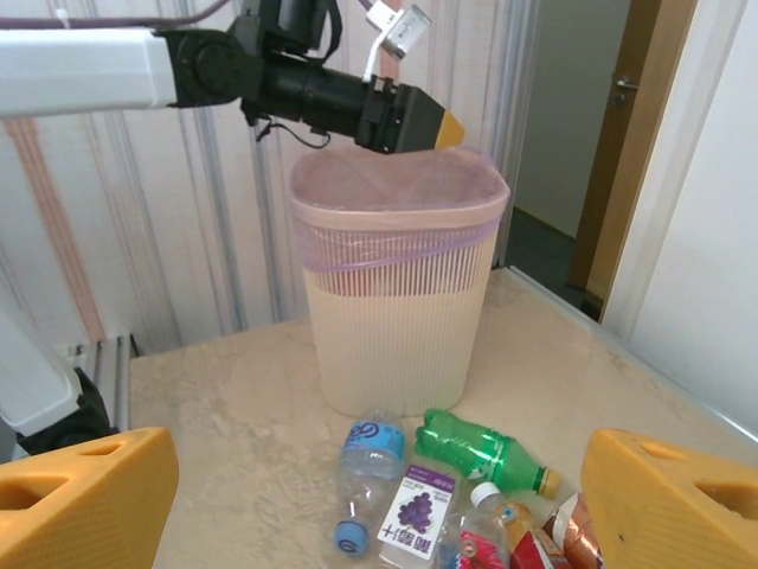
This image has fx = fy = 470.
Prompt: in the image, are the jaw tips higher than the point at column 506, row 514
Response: Yes.

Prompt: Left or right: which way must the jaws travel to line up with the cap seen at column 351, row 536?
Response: Left.

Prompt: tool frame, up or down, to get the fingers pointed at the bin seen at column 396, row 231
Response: Down.

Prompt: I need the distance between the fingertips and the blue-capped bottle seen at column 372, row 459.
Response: 0.446 m.

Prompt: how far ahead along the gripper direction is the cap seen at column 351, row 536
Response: 0.217 m.

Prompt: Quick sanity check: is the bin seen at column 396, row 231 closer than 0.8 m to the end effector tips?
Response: Yes.

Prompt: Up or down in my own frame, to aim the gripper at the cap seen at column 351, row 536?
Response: Down.

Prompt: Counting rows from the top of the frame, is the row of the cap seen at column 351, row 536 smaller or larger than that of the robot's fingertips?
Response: Larger.

